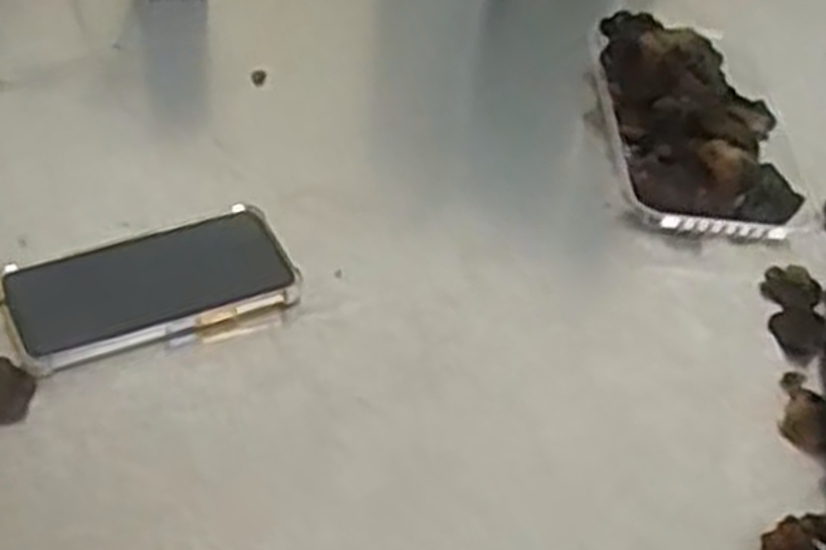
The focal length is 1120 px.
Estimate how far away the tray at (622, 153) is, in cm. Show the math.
Edges: (588, 33), (813, 228)
Real size ~ 21.0 cm
Size in pixels = sqrt((813 - 588)**2 + (228 - 33)**2) = 298 px
Distance from the camera = focal length * real size / size in pixels = 1120 * 21.0 / 298 = 78.9 cm
